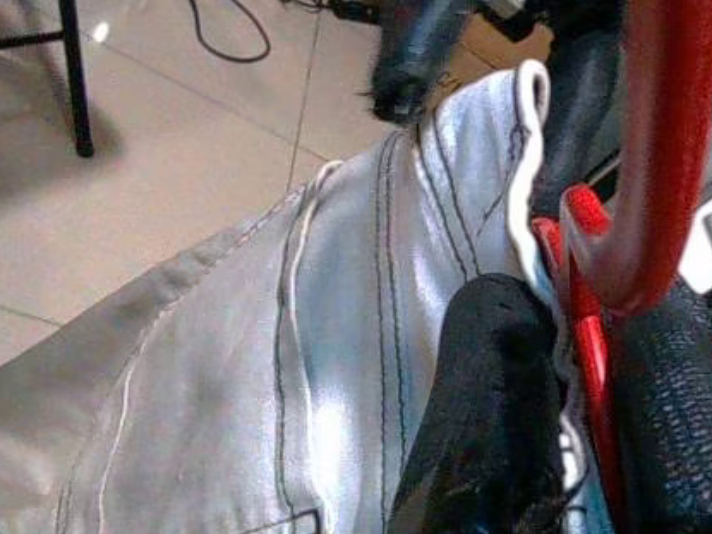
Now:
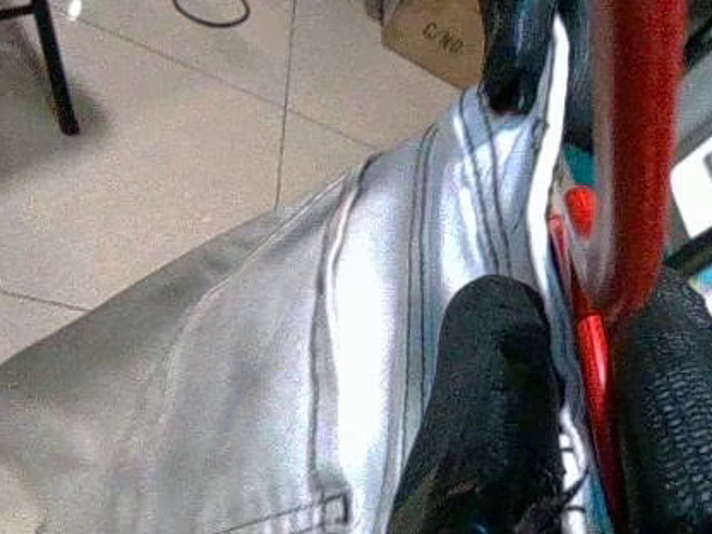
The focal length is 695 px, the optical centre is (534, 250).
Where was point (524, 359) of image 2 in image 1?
on the gripper
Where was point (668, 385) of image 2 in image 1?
on the gripper
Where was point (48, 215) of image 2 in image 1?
[54, 234]
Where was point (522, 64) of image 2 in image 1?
moved
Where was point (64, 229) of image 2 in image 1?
[68, 248]
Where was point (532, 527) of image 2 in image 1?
on the gripper
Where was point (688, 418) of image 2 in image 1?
on the gripper
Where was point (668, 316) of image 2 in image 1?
on the gripper
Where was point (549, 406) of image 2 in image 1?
on the gripper
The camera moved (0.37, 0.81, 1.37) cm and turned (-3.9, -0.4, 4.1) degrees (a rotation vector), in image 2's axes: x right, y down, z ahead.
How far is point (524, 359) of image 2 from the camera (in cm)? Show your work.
Same point in image 1: it moves with the camera, so can't triangulate
Depth by eye: about 7.4 cm
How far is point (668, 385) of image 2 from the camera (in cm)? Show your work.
Same point in image 1: it moves with the camera, so can't triangulate
Depth by eye: about 6.5 cm
